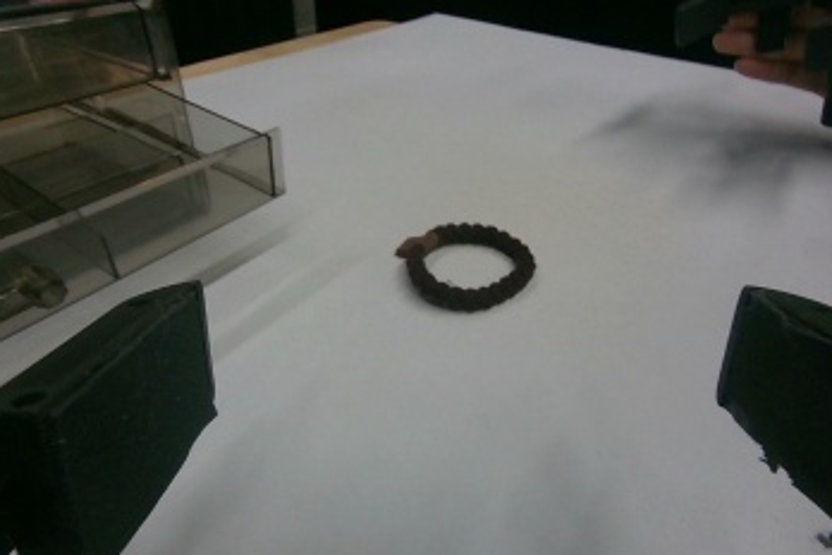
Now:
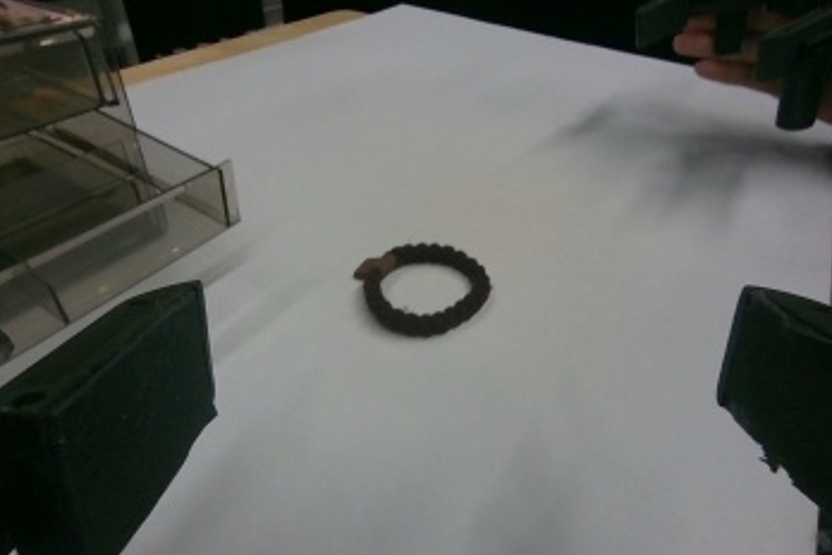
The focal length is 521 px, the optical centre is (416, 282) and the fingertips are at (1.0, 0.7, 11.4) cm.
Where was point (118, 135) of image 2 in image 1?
[167, 108]
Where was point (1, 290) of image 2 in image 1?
[56, 236]
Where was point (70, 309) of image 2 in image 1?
[120, 265]
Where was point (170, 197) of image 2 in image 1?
[220, 160]
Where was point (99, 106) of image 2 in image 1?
[150, 79]
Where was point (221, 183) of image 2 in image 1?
[269, 151]
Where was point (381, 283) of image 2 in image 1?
[425, 259]
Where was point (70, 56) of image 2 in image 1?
[126, 29]
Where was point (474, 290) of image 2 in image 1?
[519, 268]
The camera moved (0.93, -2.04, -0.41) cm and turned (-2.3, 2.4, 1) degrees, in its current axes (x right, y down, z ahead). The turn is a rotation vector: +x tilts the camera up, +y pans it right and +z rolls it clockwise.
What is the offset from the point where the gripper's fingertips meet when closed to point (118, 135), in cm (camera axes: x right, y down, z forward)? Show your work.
Match in image 1: (167, 108)
Lens distortion: small
With the camera's turn undone = (167, 108) rotated by (2.3, -2.4, -1) degrees = (132, 85)
Parallax in y = 85 − 135 = -50 px
Pixels from centre = 85 − 282 = -197 px
Depth = (focal length × move down − pixels from centre × move ahead) ÷ parallax = (521 × (-2.04) − (-197) × (-0.41)) ÷ (-50) = (-1062.84 − 80.77) ÷ (-50) = -1143.61 ÷ (-50) = 22.9 cm
Right of the camera ≈ -13.3 cm
Down from the camera ≈ -6.5 cm
From the fingertips = (right, down, depth) − fingertips = (-13.3, -6.5, 22.9) − (1.0, 0.7, 11.4) = (-14.3, -7.2, 11.5) cm
Is that point where the fingertips would close? no
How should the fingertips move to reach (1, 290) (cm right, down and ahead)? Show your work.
Match in image 1: (56, 236)
Lens distortion: small
With the camera's turn undone = (56, 236) rotated by (2.3, -2.4, -1) degrees = (20, 220)
Parallax in y = 220 − 290 = -70 px
Pixels from centre = 220 − 282 = -62 px
Depth = (focal length × move down − pixels from centre × move ahead) ÷ parallax = (521 × (-2.04) − (-62) × (-0.41)) ÷ (-70) = (-1062.84 − 25.42) ÷ (-70) = -1088.26 ÷ (-70) = 15.5 cm
Right of the camera ≈ -12.5 cm
Down from the camera ≈ 0.2 cm
From the fingertips = (right, down, depth) − fingertips = (-12.5, 0.2, 15.5) − (1.0, 0.7, 11.4) = (-13.5, -0.5, 4.1) cm
Is that point where the fingertips would close? no
